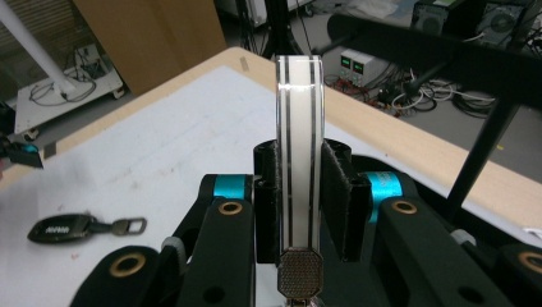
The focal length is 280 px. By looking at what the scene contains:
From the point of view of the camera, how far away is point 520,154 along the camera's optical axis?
3.350 ft

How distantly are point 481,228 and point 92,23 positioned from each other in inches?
71.10

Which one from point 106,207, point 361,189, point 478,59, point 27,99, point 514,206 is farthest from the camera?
point 27,99

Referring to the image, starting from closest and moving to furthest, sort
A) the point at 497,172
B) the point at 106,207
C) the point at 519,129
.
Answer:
the point at 497,172, the point at 106,207, the point at 519,129

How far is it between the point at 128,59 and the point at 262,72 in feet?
4.617

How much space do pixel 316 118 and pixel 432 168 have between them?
31.5 centimetres

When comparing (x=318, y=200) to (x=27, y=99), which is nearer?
(x=318, y=200)

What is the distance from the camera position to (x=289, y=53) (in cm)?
137.0

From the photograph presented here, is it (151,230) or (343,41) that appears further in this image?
(151,230)

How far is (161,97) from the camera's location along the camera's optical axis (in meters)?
0.563

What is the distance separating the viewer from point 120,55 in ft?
5.258

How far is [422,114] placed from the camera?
1.266 metres

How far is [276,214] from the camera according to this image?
0.082 metres

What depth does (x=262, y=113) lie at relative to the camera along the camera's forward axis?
44.5 centimetres

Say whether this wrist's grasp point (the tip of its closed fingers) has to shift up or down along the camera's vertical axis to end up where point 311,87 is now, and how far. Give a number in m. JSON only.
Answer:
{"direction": "up", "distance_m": 0.027}

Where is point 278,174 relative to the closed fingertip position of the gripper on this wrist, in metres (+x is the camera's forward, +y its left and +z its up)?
(-0.026, 0.007, 0.000)

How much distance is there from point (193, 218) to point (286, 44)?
137.5cm

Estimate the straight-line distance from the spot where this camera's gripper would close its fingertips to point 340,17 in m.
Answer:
0.143

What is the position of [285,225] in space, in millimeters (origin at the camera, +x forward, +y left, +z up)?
(91, -5, -24)

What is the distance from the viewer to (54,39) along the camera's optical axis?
1.925 m

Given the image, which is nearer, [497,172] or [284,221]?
[284,221]

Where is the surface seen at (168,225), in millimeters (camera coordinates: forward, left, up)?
(333, 123, -87)

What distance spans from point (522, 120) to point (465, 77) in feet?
4.388

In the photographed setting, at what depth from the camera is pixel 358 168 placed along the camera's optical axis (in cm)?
32.0

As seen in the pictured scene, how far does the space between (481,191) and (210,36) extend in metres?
1.864

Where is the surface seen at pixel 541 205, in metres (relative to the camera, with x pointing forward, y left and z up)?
(0.288, -0.281, -0.054)

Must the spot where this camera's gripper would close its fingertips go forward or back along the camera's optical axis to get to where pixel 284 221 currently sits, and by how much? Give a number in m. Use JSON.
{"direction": "back", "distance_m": 0.021}
